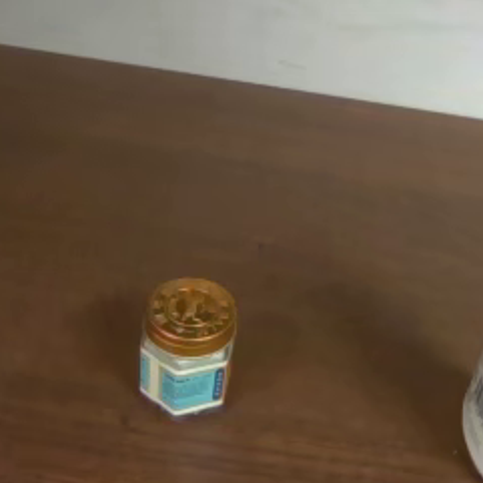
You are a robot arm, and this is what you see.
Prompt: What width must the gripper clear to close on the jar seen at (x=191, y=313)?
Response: 0.037 m

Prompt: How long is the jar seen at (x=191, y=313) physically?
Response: 0.060 m

